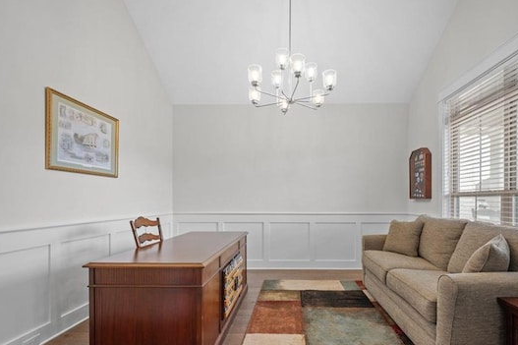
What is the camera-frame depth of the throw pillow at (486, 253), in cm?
192.3
